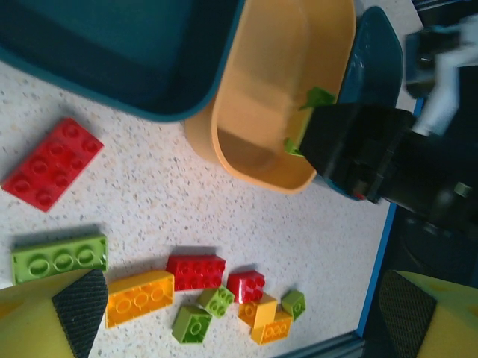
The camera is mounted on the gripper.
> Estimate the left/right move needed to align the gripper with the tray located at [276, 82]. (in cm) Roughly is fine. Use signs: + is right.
+4
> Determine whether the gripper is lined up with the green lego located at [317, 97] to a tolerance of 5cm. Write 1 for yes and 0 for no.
0
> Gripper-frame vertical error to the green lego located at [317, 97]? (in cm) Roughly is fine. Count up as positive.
+2
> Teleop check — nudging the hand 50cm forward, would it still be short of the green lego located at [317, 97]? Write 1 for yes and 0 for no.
0
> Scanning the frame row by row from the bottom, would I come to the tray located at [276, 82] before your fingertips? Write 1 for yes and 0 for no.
0
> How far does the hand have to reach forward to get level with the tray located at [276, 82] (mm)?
305
